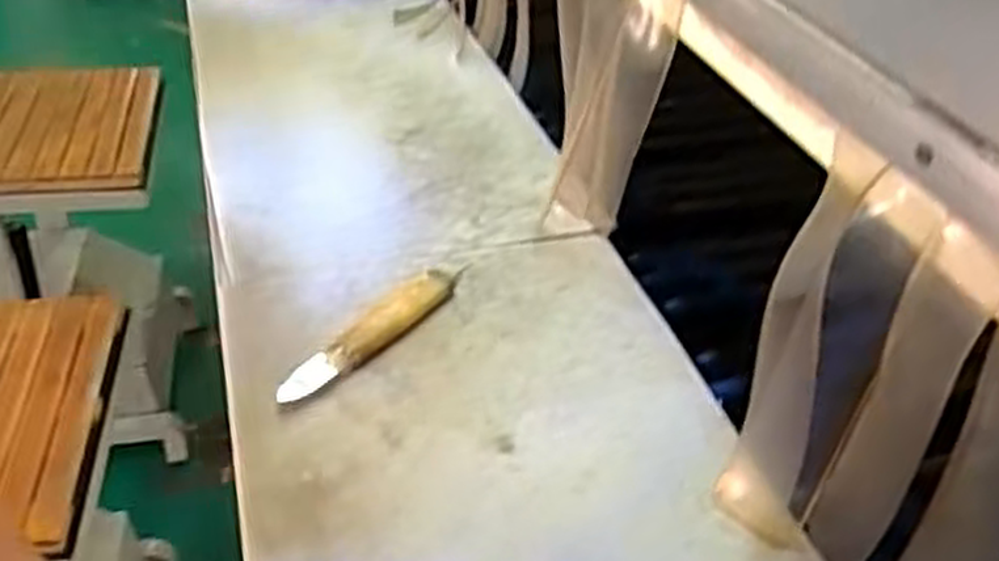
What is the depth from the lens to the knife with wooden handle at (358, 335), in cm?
69.1
